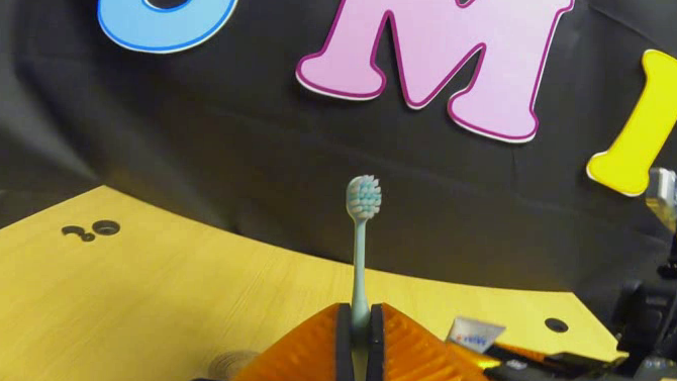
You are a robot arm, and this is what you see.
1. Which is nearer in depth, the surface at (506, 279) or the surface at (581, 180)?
surface at (581, 180)
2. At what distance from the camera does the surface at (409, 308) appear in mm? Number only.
509
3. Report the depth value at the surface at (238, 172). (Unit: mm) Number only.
518
